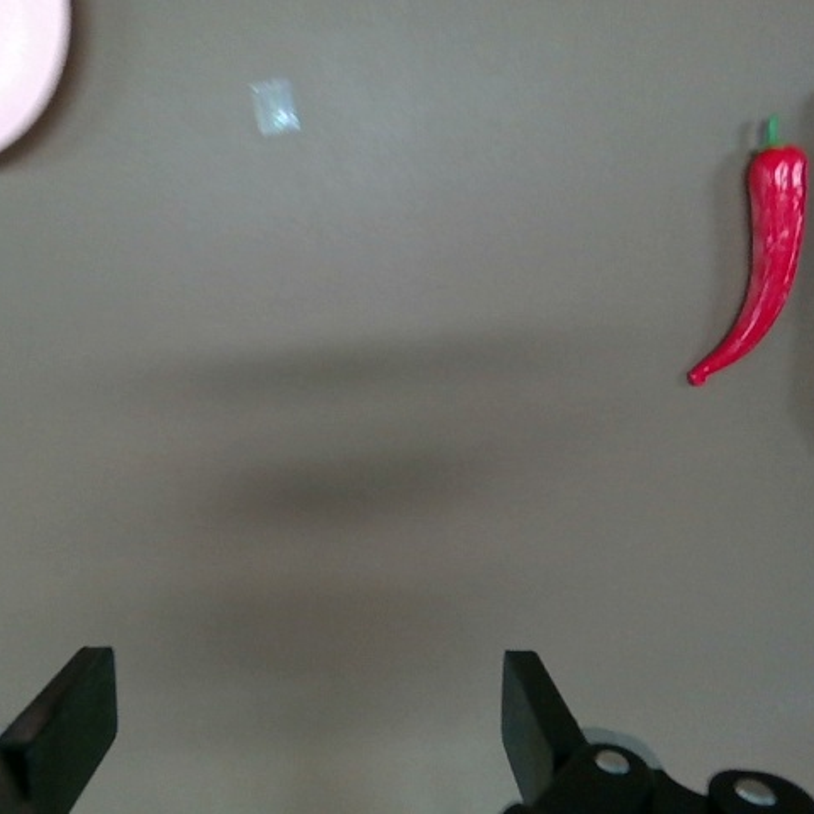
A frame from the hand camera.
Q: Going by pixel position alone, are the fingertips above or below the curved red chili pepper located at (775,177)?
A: below
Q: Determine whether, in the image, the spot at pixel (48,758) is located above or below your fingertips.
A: below
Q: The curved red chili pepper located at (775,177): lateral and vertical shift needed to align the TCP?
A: 0.276 meters right, 0.189 meters up
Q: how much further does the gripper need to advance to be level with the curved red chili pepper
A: 0.263 meters
